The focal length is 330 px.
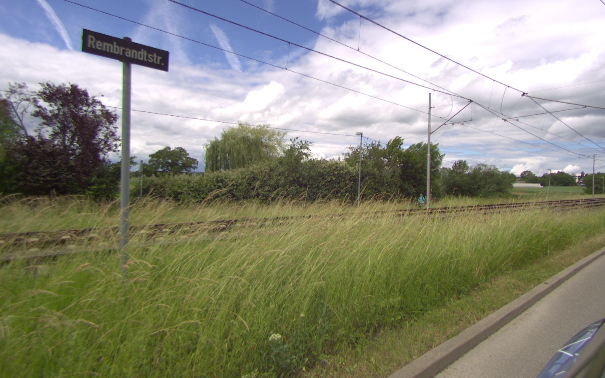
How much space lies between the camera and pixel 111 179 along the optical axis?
17758mm

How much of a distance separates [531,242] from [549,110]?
17508 millimetres

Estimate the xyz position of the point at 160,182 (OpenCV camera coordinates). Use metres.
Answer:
(-8.63, -0.35, 20.18)

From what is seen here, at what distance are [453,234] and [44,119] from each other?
19.3m

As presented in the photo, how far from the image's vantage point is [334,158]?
2900cm

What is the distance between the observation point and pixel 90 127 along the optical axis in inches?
665

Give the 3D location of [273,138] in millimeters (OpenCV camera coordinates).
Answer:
(-5213, -8700, 58916)

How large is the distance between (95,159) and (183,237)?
38.4 ft

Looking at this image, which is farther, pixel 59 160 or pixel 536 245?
pixel 59 160

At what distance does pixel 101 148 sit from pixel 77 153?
1104 mm

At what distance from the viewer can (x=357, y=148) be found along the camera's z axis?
33.1m

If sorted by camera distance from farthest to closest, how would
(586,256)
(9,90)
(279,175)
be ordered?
1. (279,175)
2. (9,90)
3. (586,256)

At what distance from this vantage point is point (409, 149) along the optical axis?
34459mm

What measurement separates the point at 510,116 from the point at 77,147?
2573 cm

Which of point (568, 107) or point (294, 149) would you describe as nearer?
point (568, 107)

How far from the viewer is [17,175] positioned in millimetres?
15113

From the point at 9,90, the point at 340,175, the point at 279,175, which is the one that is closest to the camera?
the point at 9,90

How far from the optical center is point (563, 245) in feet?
25.7

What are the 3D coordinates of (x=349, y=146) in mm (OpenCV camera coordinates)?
(4617, -4006, 32448)

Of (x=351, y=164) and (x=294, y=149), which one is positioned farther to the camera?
(x=351, y=164)

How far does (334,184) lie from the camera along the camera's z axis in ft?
92.0

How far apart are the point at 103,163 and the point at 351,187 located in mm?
19294

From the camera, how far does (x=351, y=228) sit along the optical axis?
564 centimetres
